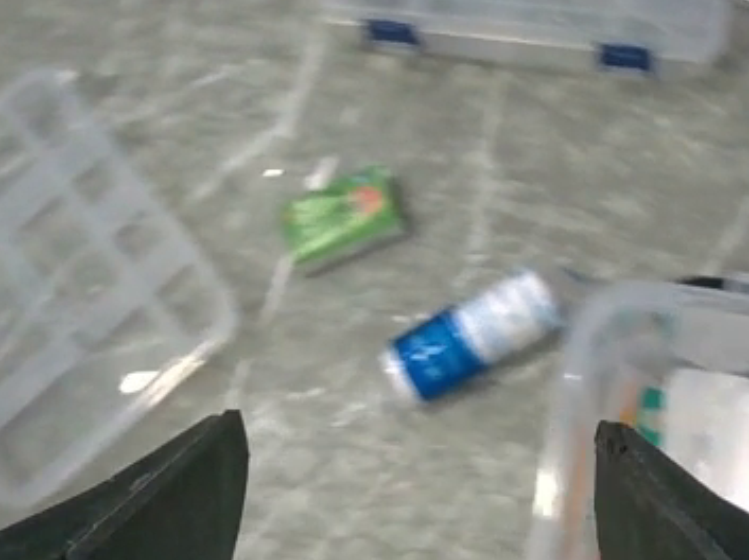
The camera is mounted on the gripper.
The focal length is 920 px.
Is the blue-and-white bottle too wide to grasp if the fingers open to 10 mm?
Answer: yep
Regarding the picture, is the blue-and-white bottle down or up from the green packet?
Answer: down
In image coordinates, is the green packet located right or left of the blue-and-white bottle?
Answer: left
